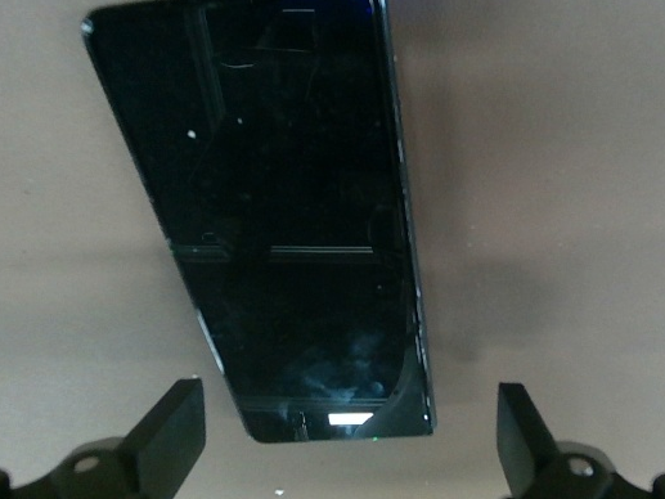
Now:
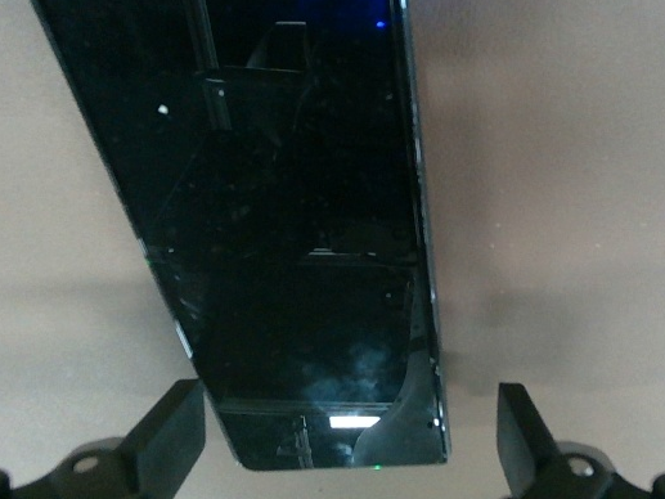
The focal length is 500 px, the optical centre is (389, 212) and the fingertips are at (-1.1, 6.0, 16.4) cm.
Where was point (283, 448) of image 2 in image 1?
[289, 420]
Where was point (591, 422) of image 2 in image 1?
[572, 387]
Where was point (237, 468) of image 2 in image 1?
[247, 440]
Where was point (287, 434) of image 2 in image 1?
[293, 406]
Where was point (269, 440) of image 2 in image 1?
[277, 412]
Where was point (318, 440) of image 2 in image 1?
[320, 412]
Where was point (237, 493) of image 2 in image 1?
[247, 464]
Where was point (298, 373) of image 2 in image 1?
[302, 355]
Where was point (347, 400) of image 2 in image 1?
[345, 379]
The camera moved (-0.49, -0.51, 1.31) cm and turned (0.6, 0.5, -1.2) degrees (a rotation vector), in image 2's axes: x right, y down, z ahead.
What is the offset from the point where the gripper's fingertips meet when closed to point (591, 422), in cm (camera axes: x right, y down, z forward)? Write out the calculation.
In image 1: (572, 387)
Lens distortion: small
Corrected for the turn = (572, 387) rotated by (-0.6, -0.5, 1.2) degrees = (564, 396)
Shift in x = 564 − 591 = -27 px
Pixels from centre = 564 − 389 = 175 px
Depth = (focal length × move right − pixels from centre × move ahead) / shift = (500 × (-0.49) − 175 × 1.31) / (-27) = (-245 − 229.25) / (-27) = -474.25 / (-27) = 17.6 cm
Right of the camera = (x − centre x) × depth / focal length = (591 − 389) × 17.6 / 500 = 7.1 cm
Down from the camera = (y − centre y) × depth / focal length = (422 − 212) × 17.6 / 500 = 7.4 cm
Offset = (right, down, depth) − fingertips = (7.1, 7.4, 17.6) − (-1.1, 6.0, 16.4) = (8.2, 1.4, 1.2) cm
Between the fingers? no
